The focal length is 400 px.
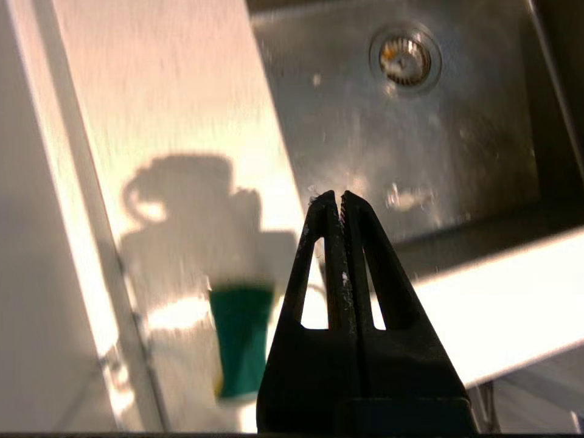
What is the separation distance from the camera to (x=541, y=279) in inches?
14.09

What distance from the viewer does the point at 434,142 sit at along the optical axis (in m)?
0.601

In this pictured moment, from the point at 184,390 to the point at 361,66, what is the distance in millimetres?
501

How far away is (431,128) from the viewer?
1.979 ft

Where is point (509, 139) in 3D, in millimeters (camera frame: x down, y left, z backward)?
(-126, -345, -615)

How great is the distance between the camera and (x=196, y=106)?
327 millimetres

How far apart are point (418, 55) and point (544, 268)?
396 mm

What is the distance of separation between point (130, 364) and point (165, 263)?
7.8cm

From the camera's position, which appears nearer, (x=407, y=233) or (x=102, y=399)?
(x=102, y=399)

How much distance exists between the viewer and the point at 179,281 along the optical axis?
31.2cm

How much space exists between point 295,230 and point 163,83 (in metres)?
0.160

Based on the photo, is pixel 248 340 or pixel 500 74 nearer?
pixel 248 340

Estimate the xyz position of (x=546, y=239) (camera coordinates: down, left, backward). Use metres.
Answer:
(0.020, -0.243, -0.367)

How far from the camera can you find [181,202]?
0.317m

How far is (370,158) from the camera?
0.578 metres

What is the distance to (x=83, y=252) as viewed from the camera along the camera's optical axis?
0.966 feet

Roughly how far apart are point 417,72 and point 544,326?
0.416 meters

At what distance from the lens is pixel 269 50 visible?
573 mm

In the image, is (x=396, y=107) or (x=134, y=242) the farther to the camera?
(x=396, y=107)

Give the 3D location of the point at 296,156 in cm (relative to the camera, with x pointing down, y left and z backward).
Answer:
(-8.8, -0.6, -55.9)

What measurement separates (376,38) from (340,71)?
0.083m
